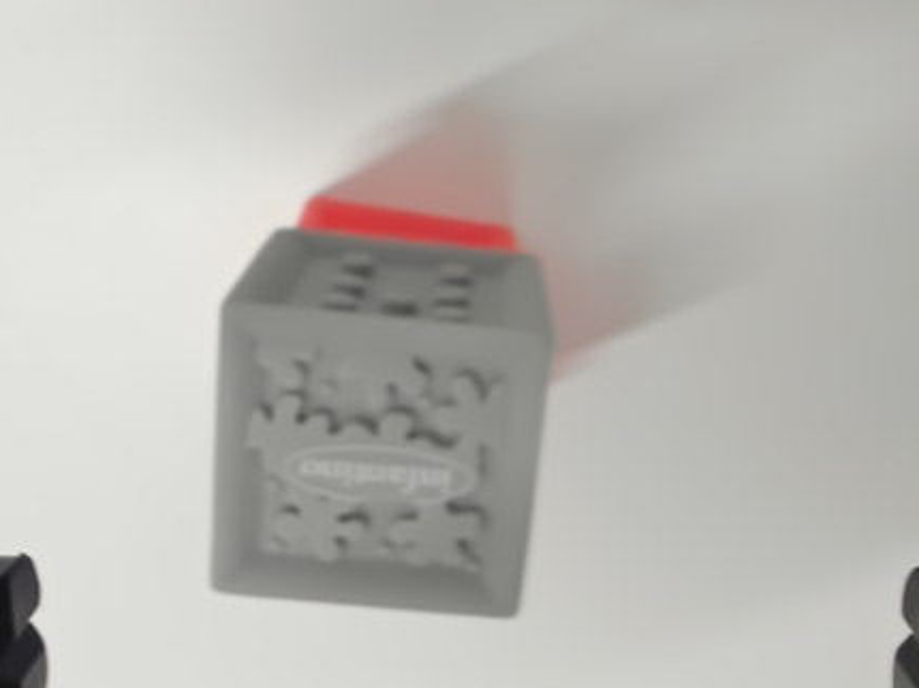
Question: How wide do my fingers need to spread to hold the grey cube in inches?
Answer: 2.2 inches

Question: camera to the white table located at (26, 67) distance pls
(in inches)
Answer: 10.7 inches

